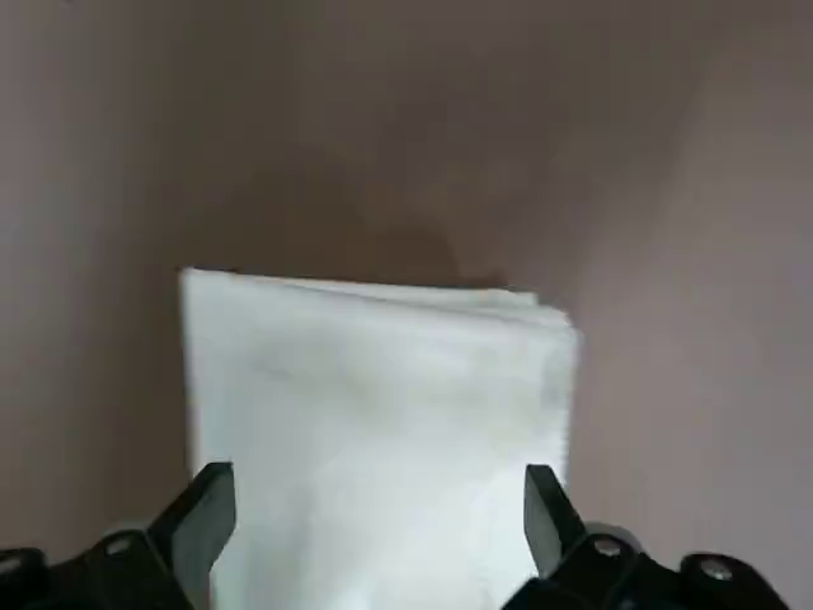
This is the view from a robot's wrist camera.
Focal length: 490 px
Operator: 2 in forward along the gripper axis — would that still leave it short of the cloth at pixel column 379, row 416? Return a boolean.
Robot: true
Operator: Is my end effector aligned on the cloth inside 2 in? Return a boolean.
Robot: true
